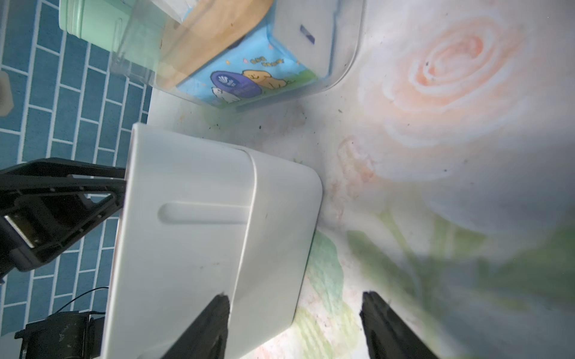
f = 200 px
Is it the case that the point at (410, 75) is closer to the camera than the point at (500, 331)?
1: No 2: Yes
1
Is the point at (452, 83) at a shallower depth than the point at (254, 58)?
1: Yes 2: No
1
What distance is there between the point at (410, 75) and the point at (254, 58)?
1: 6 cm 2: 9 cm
2
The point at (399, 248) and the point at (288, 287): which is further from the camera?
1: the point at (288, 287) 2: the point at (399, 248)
1
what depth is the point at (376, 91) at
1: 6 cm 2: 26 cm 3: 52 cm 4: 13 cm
4
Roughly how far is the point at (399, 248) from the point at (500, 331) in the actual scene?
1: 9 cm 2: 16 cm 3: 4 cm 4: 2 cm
3
